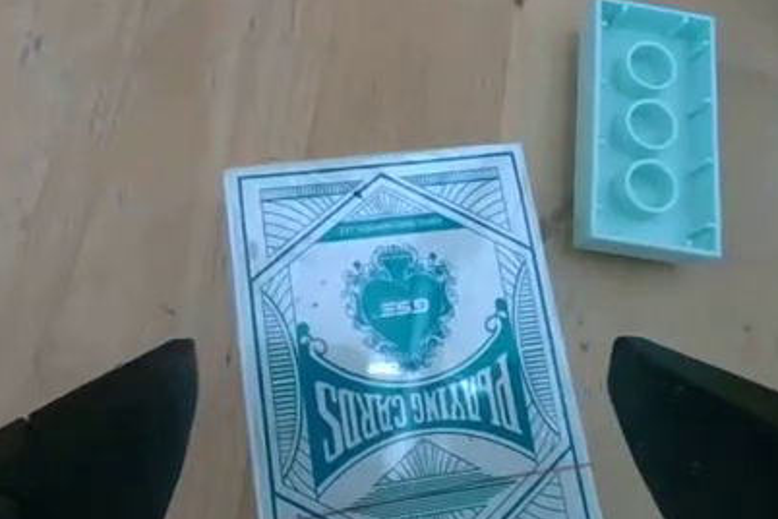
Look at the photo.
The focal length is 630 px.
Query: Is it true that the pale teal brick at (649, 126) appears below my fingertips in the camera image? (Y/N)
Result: N.
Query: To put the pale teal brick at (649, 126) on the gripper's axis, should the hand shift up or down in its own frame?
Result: Up.
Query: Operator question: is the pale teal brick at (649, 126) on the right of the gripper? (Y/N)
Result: Y.
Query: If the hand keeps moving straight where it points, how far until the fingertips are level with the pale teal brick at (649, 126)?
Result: 5.8 cm.
